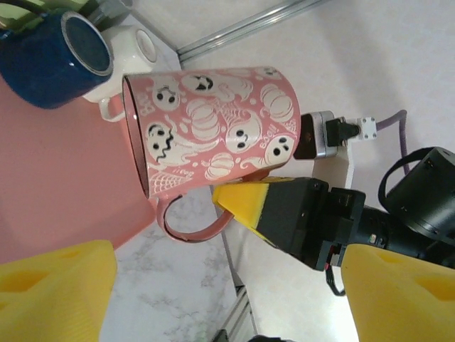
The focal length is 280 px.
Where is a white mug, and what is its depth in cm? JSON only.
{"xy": [131, 46], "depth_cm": 35.4}
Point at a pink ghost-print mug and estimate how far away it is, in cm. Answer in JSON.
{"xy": [206, 127], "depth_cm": 16.5}
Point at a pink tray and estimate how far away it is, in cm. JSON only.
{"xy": [70, 185], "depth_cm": 33.6}
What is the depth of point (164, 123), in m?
0.157
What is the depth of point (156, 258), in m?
0.459
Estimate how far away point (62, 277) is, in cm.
6.7
